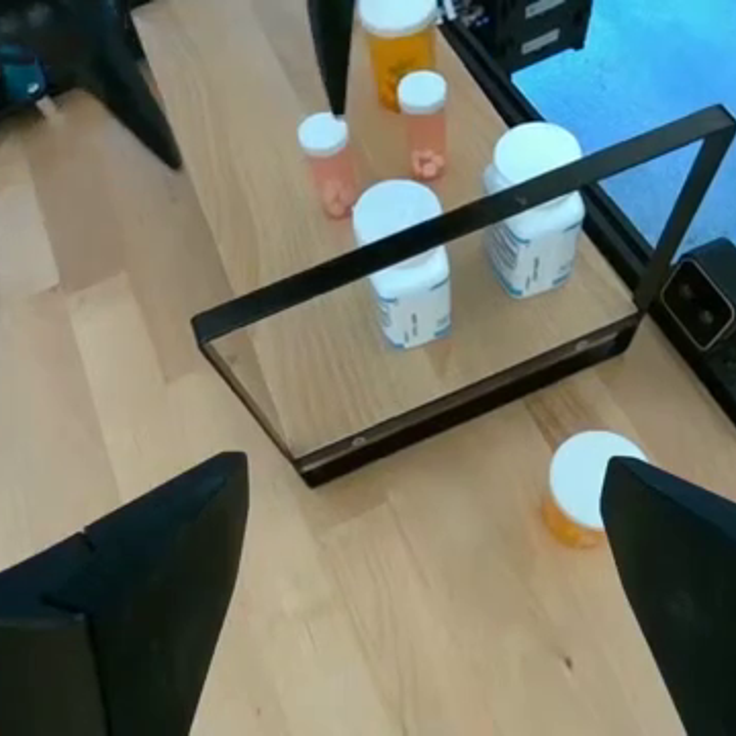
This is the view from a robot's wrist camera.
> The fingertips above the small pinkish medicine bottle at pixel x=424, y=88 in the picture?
No.
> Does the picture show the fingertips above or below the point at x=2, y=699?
The fingertips appear above the point at x=2, y=699 in the picture.
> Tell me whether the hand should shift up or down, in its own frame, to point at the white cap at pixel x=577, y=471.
In the gripper's own frame, the vertical direction toward the white cap at pixel x=577, y=471 is down.
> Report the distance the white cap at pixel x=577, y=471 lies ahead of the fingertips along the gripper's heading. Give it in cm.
17.0 centimetres.
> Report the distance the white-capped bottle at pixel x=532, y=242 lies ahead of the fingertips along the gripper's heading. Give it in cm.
22.1 centimetres.
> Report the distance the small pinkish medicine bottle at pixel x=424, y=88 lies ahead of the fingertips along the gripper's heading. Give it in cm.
29.0 centimetres.
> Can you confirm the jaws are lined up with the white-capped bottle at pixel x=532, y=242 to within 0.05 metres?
no
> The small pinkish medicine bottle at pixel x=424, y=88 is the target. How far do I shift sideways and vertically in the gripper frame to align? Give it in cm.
Shift 1.9 centimetres to the right and 7.9 centimetres up.
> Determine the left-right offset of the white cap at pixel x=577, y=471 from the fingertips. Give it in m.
Should be 0.084 metres to the right.
